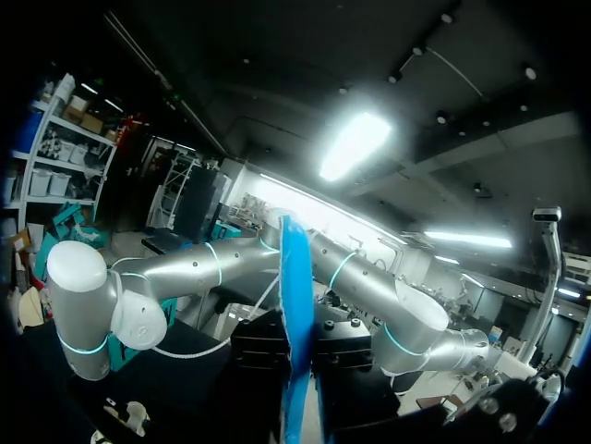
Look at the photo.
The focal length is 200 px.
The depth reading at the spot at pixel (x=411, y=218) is 4.85 m.
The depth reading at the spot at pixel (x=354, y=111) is 2.12 m.
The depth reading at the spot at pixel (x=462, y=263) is 4.12 m.
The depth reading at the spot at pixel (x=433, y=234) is 3.25 m.
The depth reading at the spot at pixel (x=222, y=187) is 1.72 m.
